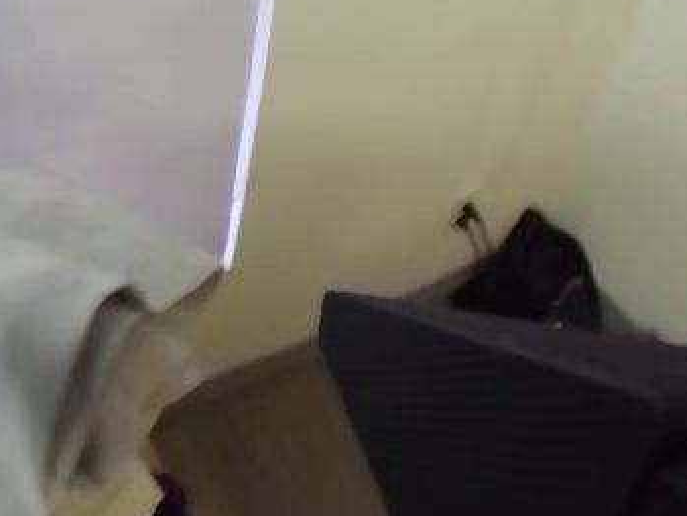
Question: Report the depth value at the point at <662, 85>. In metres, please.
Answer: Close to 1.357 m.

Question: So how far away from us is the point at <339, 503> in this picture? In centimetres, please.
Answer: It's about 148.5 cm away.

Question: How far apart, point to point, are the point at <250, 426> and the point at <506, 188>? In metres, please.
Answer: That's roughly 0.743 m.

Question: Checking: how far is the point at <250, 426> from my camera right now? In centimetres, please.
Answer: It's 144.9 cm away.

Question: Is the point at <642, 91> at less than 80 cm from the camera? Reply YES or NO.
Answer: NO

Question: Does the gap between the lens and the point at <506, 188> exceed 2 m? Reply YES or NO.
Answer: NO

